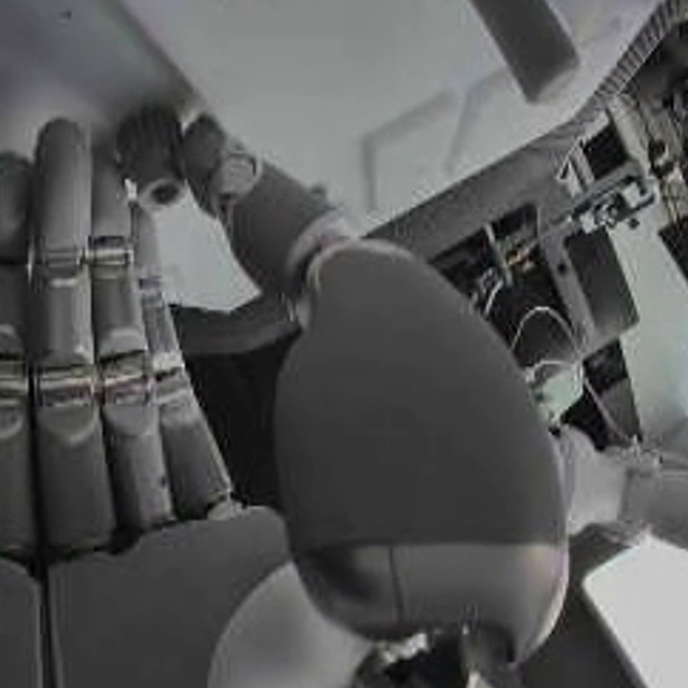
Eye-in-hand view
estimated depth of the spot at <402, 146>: 19 cm
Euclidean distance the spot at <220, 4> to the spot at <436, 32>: 8 cm
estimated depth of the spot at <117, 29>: 6 cm
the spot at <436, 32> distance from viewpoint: 11 cm
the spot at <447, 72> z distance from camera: 15 cm
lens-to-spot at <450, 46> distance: 13 cm
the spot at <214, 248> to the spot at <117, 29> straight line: 15 cm
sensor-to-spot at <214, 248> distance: 21 cm
